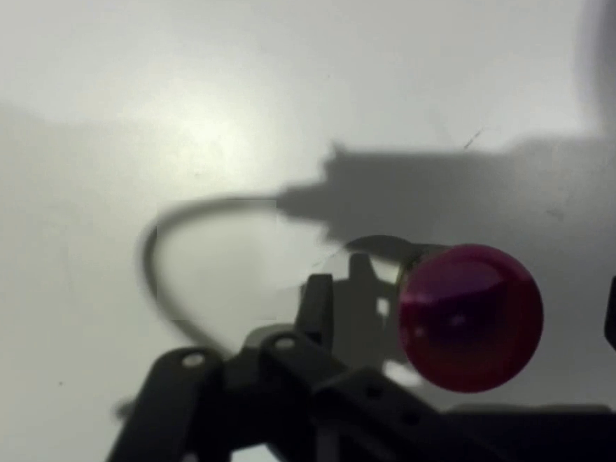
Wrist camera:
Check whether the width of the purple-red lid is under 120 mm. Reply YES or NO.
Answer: YES
